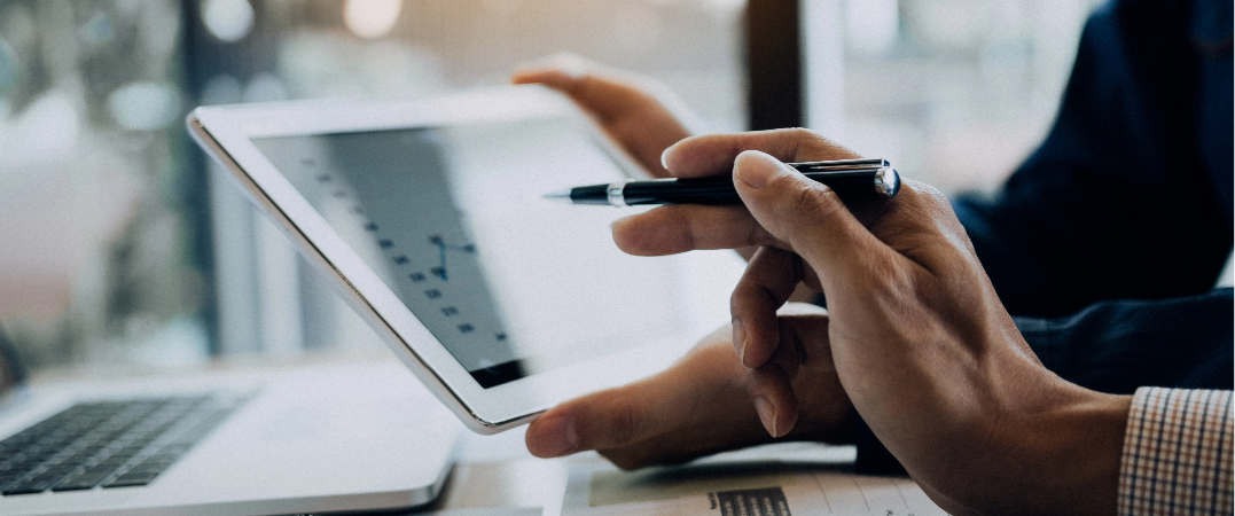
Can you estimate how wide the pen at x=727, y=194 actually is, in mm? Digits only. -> 9
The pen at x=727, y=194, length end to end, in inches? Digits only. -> 5
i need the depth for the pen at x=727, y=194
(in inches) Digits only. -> 13
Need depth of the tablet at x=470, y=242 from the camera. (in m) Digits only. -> 0.40
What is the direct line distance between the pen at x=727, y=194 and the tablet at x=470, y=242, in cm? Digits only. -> 12
